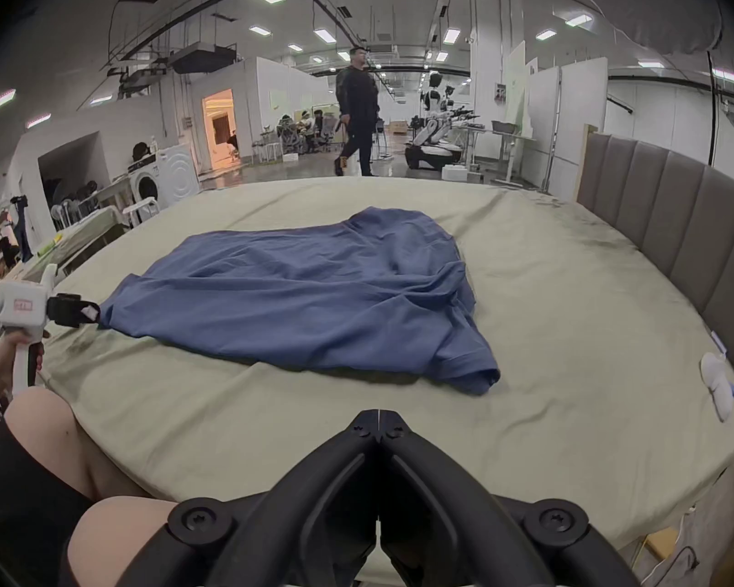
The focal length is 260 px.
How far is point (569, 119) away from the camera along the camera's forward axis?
74.14 inches

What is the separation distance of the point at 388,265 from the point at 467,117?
4233 mm

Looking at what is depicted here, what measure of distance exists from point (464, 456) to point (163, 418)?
29.1 cm

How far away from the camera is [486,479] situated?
0.508ft

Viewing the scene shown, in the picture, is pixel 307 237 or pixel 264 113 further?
pixel 264 113

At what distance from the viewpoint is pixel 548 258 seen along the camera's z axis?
1.421ft

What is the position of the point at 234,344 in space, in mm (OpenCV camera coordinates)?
(-152, 57, 269)

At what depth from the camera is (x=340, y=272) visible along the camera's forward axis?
38.8cm

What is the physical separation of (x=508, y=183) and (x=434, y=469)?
3.971 meters

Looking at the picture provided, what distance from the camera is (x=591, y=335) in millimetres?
265

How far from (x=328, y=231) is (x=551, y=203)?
0.862 m

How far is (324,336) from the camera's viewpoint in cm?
26.3

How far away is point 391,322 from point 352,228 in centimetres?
29.2

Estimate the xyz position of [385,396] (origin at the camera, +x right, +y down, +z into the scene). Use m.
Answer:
(0.017, 0.094, 0.224)

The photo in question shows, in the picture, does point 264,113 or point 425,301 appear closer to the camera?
point 425,301

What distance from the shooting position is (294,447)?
0.606ft

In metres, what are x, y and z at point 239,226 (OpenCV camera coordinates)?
(-0.333, -0.178, 0.615)

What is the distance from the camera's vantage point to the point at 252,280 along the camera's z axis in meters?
0.354

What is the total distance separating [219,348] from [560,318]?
44.4 cm

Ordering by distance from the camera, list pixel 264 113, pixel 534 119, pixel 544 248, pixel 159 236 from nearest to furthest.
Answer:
pixel 544 248 → pixel 159 236 → pixel 534 119 → pixel 264 113

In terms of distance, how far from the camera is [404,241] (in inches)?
17.52

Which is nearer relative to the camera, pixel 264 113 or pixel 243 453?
pixel 243 453

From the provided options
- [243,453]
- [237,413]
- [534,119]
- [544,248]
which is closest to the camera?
[243,453]
